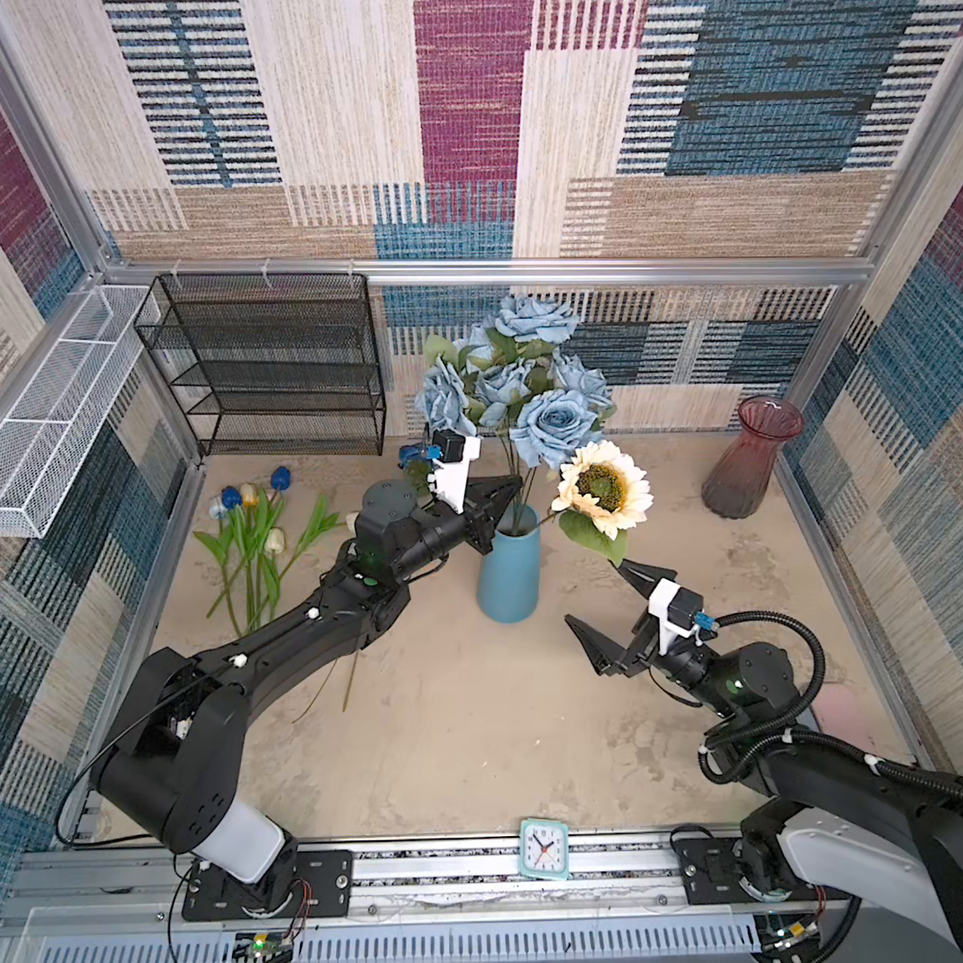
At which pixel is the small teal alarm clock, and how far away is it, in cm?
(542, 844), 75.7 cm
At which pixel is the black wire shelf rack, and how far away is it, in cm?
(256, 364), 112.1 cm
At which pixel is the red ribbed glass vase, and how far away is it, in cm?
(737, 488), 106.9 cm
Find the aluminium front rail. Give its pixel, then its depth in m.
(617, 904), 0.737 m
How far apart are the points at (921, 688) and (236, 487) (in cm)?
115.7
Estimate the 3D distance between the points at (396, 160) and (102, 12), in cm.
37.1
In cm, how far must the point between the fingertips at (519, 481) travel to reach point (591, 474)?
16.6
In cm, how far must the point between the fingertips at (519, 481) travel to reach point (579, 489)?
16.9
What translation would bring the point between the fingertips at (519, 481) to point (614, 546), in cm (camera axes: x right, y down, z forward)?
8.5, 7.2, -14.2
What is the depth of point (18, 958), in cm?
69.8
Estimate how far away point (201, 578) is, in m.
1.04
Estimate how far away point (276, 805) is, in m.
0.81
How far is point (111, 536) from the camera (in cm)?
98.0
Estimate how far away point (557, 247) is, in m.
0.97
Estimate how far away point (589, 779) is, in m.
0.83
